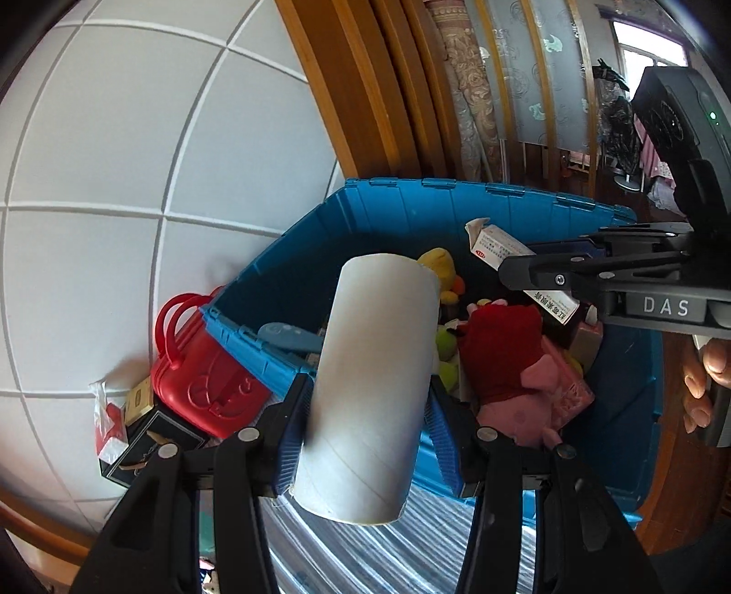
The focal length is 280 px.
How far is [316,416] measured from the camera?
0.302 feet

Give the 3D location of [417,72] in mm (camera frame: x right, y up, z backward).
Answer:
(152, 684, -585)

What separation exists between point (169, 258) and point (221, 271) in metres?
0.137

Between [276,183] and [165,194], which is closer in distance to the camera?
[165,194]

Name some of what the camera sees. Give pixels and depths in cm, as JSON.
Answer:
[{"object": "blue container", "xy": [457, 187], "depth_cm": 42.4}, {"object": "red case", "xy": [202, 384], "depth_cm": 44.2}, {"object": "red plush", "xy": [500, 352], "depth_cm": 27.5}, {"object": "white roll", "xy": [372, 389], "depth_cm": 8.9}, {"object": "white carton", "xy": [502, 252], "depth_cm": 14.3}, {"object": "dark box", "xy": [147, 441], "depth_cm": 42.9}]

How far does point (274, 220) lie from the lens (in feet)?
2.155

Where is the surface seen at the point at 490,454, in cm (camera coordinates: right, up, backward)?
(3.6, -4.2, -6.7)

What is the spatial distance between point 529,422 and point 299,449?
265mm

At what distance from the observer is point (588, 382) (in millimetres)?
315

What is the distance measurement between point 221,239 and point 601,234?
2.190ft

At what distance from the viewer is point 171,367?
41.7 centimetres

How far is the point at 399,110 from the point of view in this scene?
1.967 ft

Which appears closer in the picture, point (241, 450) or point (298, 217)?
point (241, 450)

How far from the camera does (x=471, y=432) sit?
0.079 m

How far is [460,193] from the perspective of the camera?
427mm

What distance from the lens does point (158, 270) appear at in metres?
0.484

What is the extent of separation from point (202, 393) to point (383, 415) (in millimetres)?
487
